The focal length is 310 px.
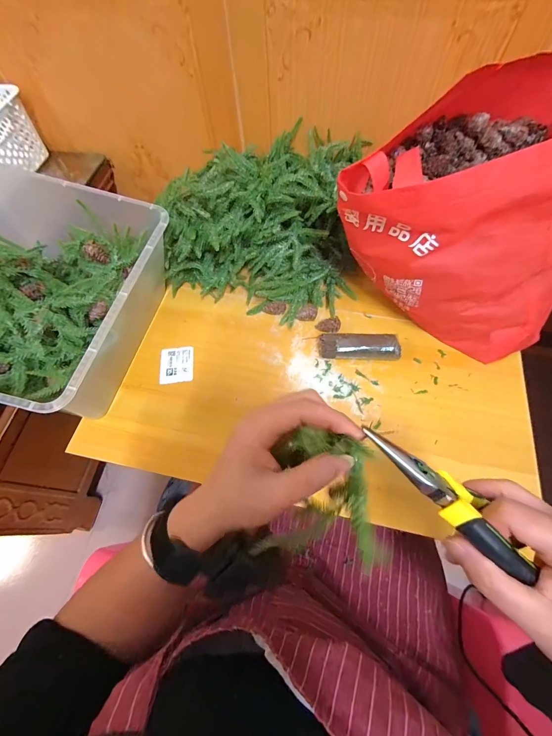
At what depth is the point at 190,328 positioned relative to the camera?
1.623 ft

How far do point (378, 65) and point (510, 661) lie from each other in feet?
2.343

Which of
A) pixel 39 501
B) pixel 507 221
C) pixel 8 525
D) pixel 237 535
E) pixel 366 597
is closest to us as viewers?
pixel 237 535

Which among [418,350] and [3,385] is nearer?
[3,385]

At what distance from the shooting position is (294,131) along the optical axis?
0.562 meters

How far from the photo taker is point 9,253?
1.215 ft

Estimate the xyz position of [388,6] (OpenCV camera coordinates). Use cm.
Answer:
(15.1, -48.7, 41.4)

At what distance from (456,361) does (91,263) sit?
56.3cm

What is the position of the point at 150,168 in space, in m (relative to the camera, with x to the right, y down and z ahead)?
(-0.282, -0.448, 0.690)

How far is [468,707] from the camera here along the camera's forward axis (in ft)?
1.047

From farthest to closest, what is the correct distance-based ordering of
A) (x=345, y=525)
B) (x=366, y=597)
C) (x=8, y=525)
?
(x=8, y=525)
(x=345, y=525)
(x=366, y=597)

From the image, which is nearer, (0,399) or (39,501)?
(0,399)

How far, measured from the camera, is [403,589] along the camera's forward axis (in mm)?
377

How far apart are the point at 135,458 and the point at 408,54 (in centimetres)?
69.4

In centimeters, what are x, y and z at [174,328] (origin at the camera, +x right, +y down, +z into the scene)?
(-16.3, -6.3, 49.5)

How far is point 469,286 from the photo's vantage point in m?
0.374

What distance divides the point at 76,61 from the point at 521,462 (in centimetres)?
97.3

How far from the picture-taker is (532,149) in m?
0.283

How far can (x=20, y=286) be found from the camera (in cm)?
38.8

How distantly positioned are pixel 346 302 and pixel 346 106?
332mm

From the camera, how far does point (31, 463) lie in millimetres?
617

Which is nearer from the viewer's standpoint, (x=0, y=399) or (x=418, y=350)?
(x=0, y=399)

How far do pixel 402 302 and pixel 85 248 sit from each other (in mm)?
470
